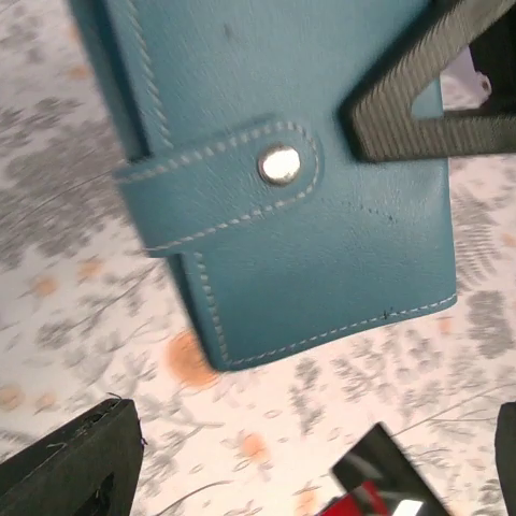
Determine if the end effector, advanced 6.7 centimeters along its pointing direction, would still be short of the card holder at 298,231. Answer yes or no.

No

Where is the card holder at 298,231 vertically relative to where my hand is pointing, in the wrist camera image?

Up: 2.8 centimeters

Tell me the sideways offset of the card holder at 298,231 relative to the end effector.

Left: 0.6 centimeters

